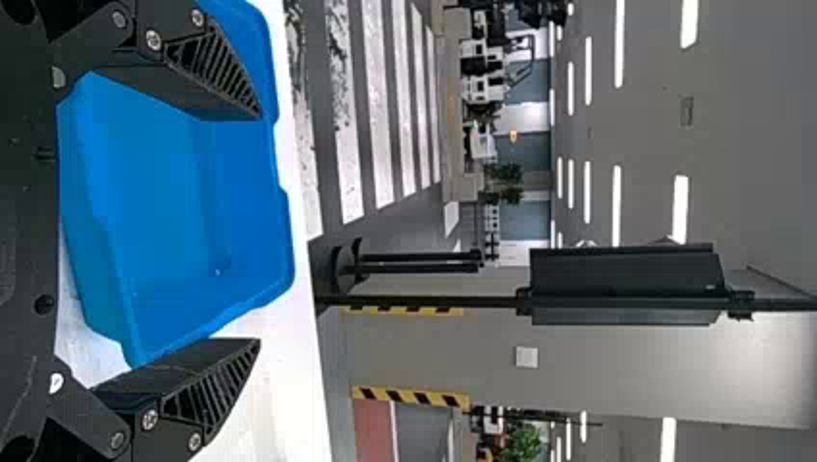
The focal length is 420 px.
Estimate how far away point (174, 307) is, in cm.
39.5
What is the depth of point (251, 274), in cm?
49.5
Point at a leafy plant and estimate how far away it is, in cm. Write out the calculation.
Position in the image: (523, 436)
Edges: (509, 442), (540, 442)
Span in the image = 540 − 509 = 31 px
Physical span ≈ 67.2 cm
Distance = focal length × physical span / span in the image = 420 × 67.2 / 31 = 910.5 cm
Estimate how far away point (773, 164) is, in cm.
259.7
